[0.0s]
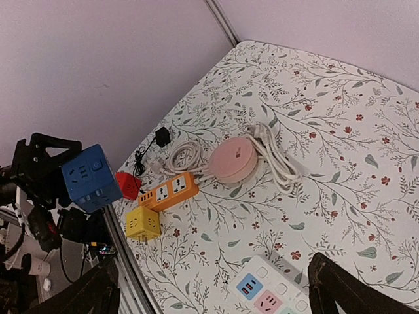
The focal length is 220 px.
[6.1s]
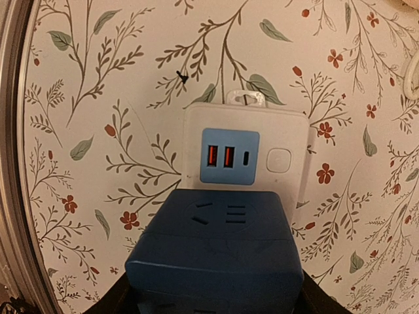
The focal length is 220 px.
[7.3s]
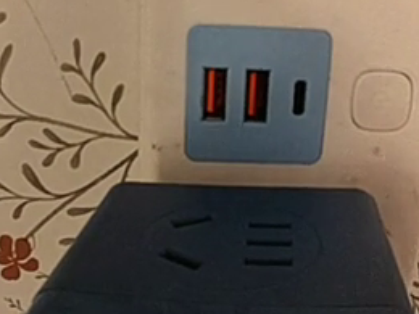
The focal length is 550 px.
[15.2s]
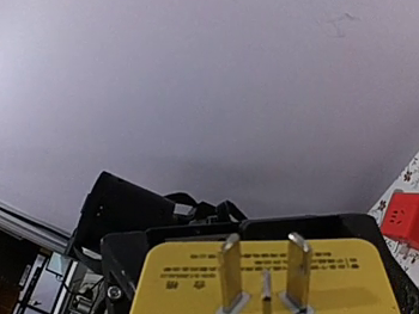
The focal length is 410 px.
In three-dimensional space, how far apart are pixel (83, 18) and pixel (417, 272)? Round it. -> ~23 inches
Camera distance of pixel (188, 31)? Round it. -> ~23 inches
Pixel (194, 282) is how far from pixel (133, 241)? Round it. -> ~4 inches
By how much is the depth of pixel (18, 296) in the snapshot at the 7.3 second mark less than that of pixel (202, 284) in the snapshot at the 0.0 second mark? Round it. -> 7 inches
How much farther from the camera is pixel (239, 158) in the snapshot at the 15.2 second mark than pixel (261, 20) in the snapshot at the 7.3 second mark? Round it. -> 21 inches
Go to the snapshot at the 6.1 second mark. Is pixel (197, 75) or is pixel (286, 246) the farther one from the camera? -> pixel (197, 75)
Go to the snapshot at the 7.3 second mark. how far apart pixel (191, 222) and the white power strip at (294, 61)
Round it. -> ~2 inches
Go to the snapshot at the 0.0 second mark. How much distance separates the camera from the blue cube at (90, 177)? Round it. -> ~9 inches
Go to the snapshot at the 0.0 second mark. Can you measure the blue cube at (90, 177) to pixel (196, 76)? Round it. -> ~24 inches
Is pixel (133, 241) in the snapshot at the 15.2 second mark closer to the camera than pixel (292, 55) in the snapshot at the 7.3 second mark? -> no
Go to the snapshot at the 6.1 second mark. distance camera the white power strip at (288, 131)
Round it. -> ~5 inches
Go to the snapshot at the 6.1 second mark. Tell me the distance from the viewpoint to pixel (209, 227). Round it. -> ~3 inches
